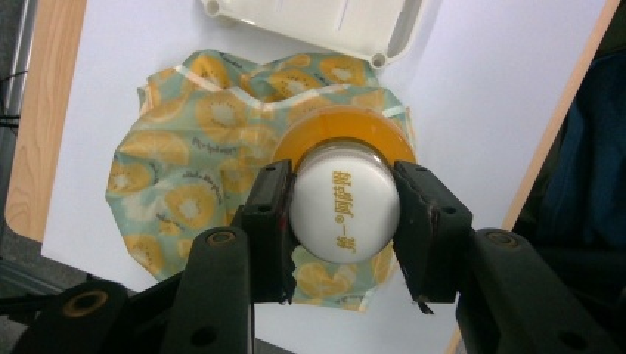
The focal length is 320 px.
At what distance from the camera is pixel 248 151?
273 mm

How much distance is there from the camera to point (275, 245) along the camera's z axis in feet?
0.254

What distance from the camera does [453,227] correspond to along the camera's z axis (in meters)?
0.074

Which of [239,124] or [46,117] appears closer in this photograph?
[239,124]

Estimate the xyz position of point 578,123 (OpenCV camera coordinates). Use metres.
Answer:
(0.314, -0.064, 0.377)

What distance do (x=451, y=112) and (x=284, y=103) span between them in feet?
0.573

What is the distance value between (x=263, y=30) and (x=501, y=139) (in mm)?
268

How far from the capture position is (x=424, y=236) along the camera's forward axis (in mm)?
78

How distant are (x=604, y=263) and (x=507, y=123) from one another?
240mm

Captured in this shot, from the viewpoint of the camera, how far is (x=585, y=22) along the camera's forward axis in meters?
0.298

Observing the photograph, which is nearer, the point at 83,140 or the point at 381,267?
the point at 381,267

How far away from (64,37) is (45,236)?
0.813 feet

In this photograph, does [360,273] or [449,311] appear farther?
[449,311]

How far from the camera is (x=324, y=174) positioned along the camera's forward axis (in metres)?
0.090

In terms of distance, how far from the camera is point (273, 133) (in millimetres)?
265

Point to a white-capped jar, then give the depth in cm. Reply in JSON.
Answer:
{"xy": [343, 211], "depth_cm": 9.2}

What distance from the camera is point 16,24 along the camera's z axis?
1045mm

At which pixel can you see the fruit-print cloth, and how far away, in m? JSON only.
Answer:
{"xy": [183, 183], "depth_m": 0.291}

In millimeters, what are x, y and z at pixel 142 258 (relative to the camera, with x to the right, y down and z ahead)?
(-158, 76, 295)
